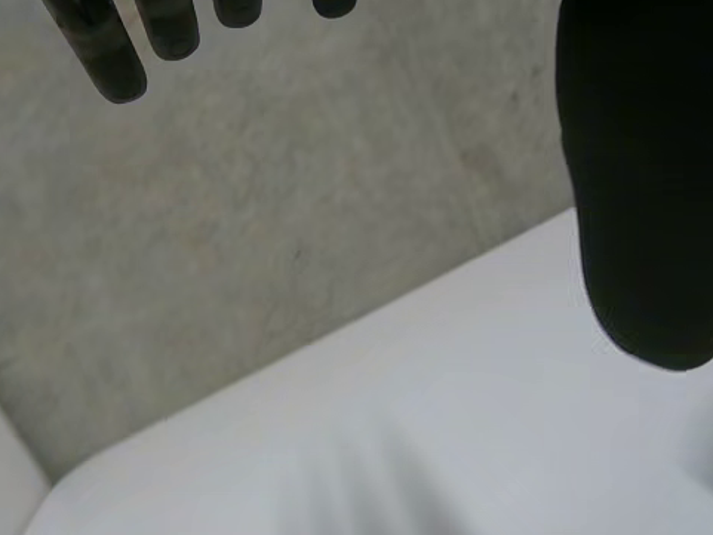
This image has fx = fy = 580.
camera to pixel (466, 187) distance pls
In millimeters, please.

683mm

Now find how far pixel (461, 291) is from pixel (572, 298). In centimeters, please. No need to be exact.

14cm

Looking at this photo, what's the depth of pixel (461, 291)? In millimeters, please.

631mm

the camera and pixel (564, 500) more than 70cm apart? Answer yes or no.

no

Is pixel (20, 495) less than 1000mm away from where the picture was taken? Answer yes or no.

yes

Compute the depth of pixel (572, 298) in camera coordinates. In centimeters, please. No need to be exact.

52cm

